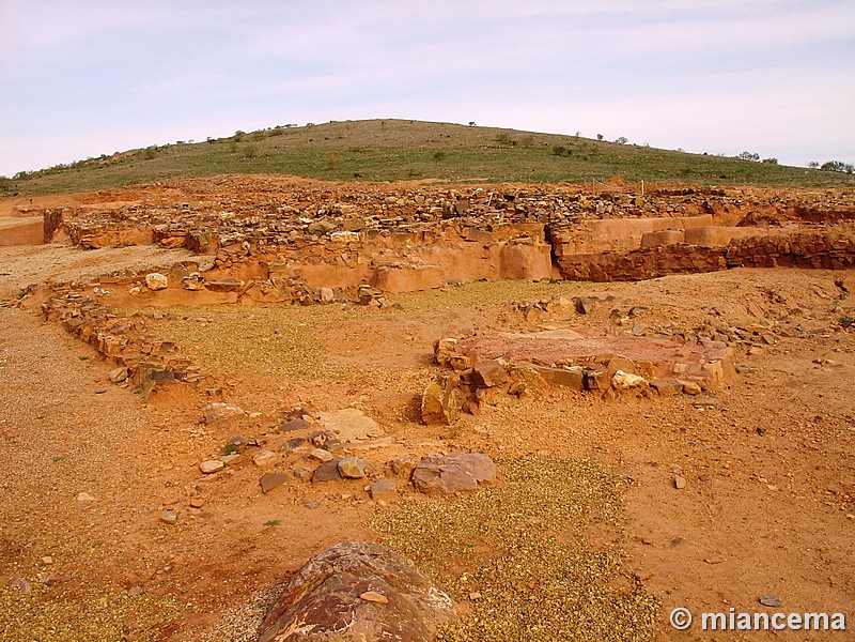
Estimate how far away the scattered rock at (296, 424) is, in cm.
548.0
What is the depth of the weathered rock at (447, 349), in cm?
723.8
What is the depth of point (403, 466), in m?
4.666
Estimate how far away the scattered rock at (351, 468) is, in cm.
458.6
